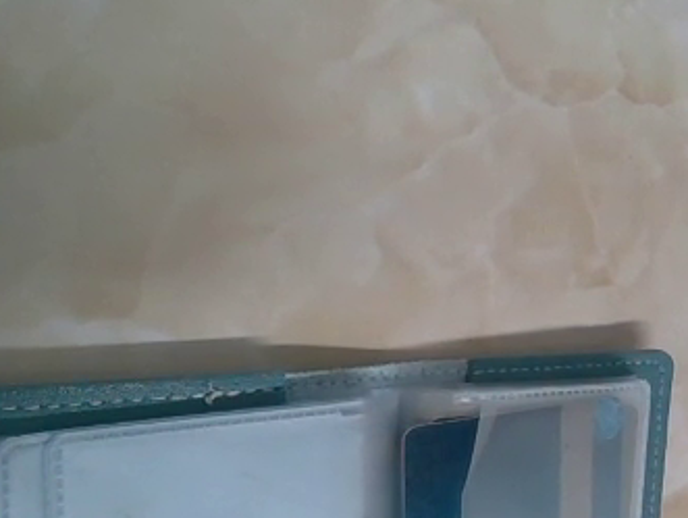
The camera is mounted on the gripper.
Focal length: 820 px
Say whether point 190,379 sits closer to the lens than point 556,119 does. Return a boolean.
True

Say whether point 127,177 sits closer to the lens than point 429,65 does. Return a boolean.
True

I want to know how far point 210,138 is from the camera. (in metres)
0.14 m

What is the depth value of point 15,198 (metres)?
0.13 m

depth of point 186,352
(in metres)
0.14 m

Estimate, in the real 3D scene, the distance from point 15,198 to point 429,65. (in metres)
0.08 m

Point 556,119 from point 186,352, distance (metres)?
0.09 m

